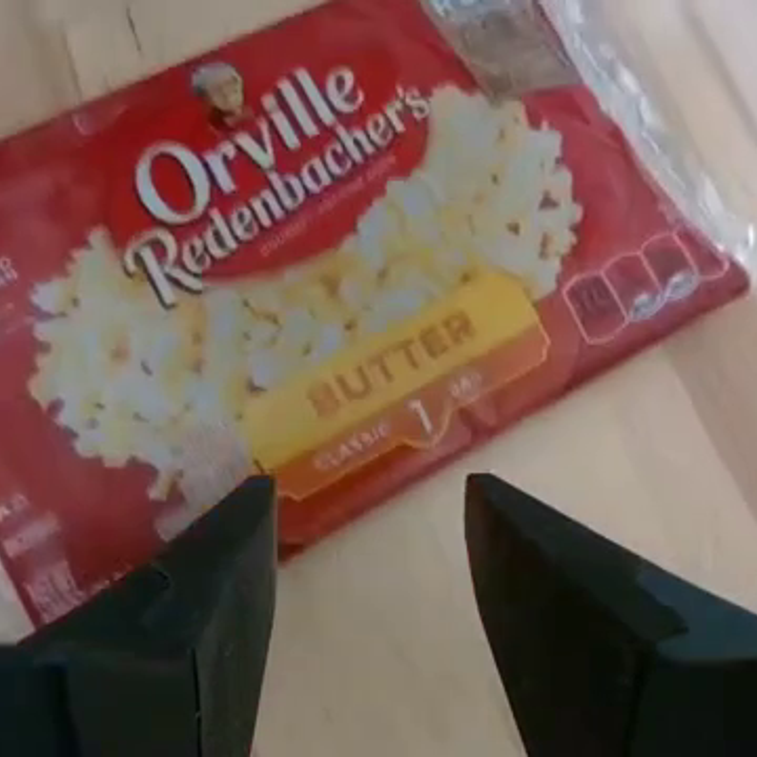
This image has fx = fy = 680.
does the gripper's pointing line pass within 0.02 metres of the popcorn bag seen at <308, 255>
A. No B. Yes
A
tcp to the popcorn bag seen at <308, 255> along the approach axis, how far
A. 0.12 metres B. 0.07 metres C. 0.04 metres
C
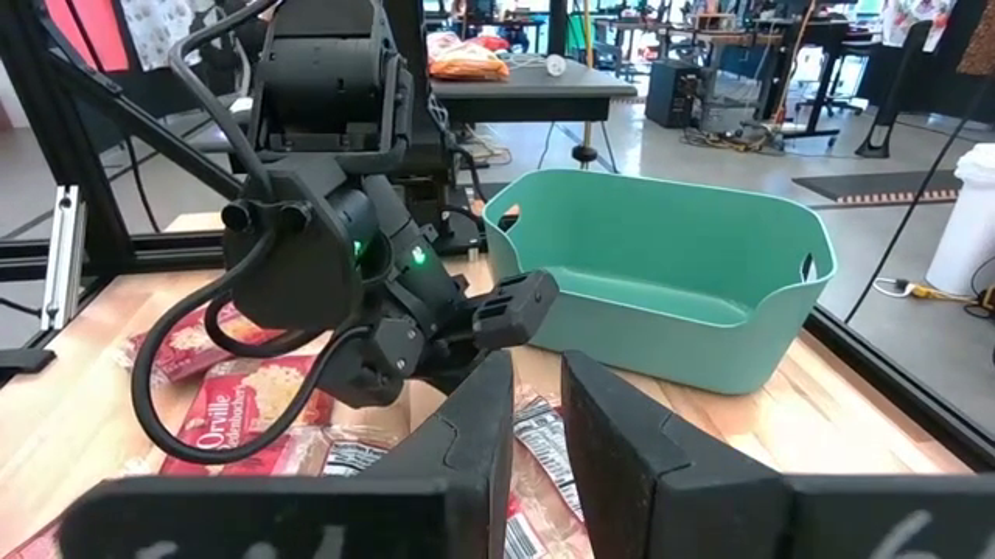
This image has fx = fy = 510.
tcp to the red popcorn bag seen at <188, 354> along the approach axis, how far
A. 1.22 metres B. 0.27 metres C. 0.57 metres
B
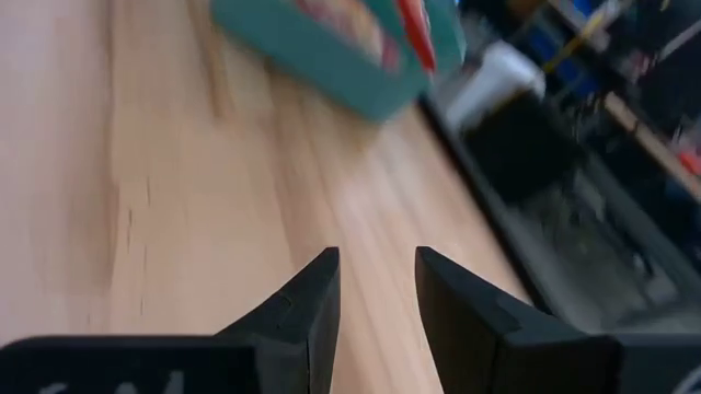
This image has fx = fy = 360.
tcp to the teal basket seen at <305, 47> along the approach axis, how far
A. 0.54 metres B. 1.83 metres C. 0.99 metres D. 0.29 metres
D
